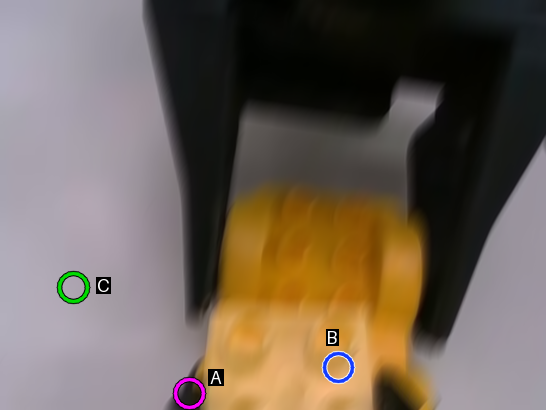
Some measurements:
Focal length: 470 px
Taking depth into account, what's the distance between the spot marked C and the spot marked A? 8.3 cm
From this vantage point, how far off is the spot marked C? 14.9 cm
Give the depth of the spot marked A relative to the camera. 8.2 cm
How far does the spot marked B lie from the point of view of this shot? 8.5 cm
